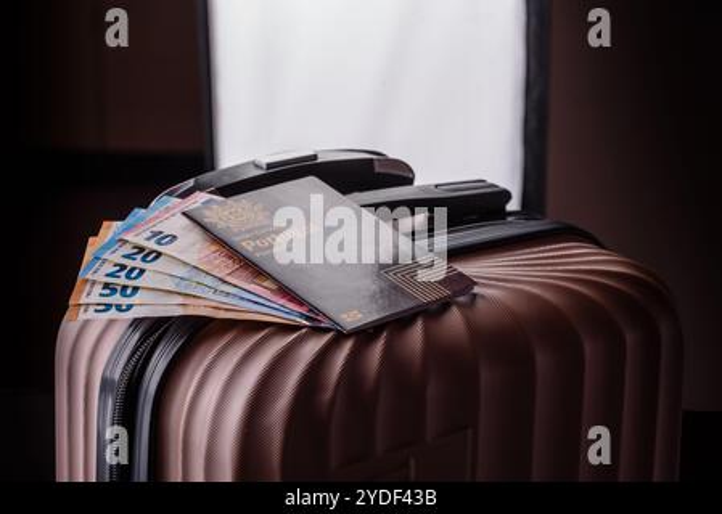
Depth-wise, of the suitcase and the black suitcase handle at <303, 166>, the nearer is the suitcase.
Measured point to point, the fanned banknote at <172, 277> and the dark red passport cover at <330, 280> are 8 centimeters apart.
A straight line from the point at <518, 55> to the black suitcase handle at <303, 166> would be 36 centimeters long.
